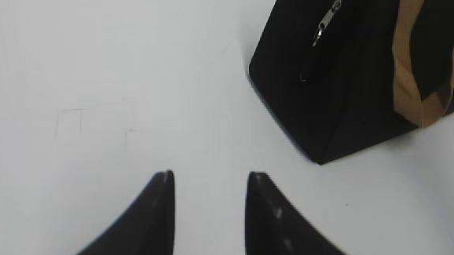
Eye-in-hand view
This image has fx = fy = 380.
Tapping the bag @ (345, 84) on its left edge sends it which way, away from the centre or toward the centre of the image?
away from the centre
Suppose the zipper @ (327, 22) is slid to the left in the camera's view while the gripper stays still. Relative to the gripper, is the zipper @ (327, 22) moving away from it or toward it?
toward it
Which word, left or right, makes 'the zipper @ (327, 22) is not to the ___ of the gripper' true from the camera's view?
left
